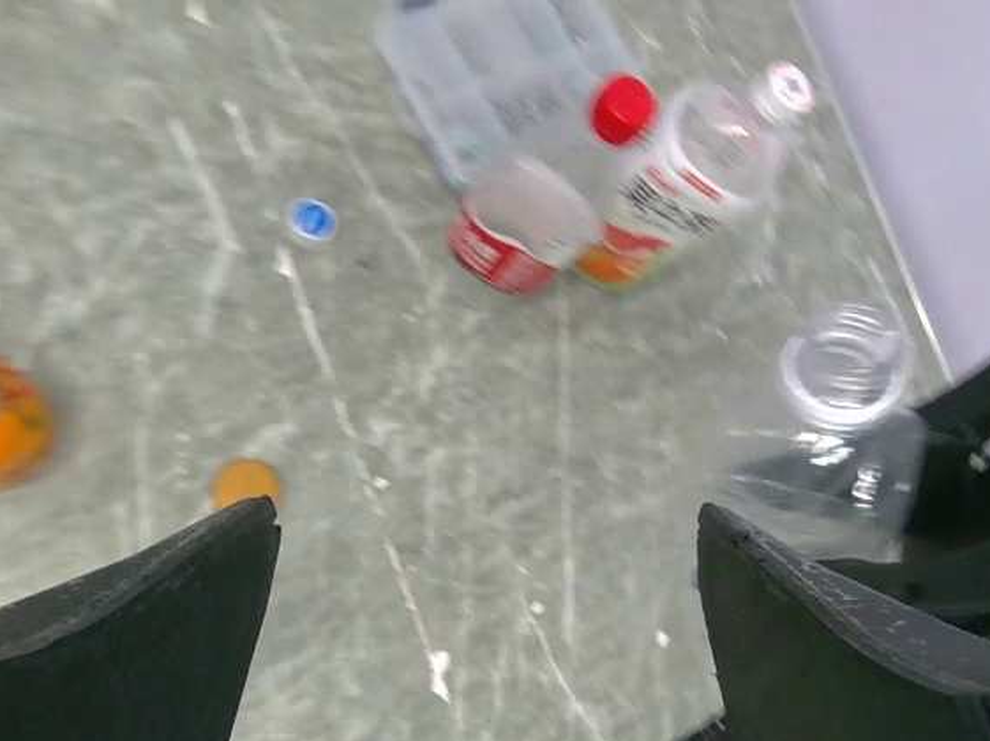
Operator: Check which of the red-labelled bottle seen at (521, 230) and the red cap seen at (622, 108) is farther from the camera.
Robot: The red-labelled bottle
Operator: I'm wondering whether the red cap seen at (622, 108) is less wide than 5.8 cm.
Robot: Yes
Operator: Where along the depth axis is the white-labelled bottle seen at (680, 179), counting from the camera? Answer in centimeters. A rough figure will do.
Robot: 47 cm
Operator: distance from the red-labelled bottle seen at (521, 230) to the white-labelled bottle seen at (680, 179)? Answer in centimeters. A rough figure will do.
Robot: 10 cm
Operator: Let me know the depth of the blue cap seen at (311, 219). Answer in centimeters. A rough figure will do.
Robot: 53 cm
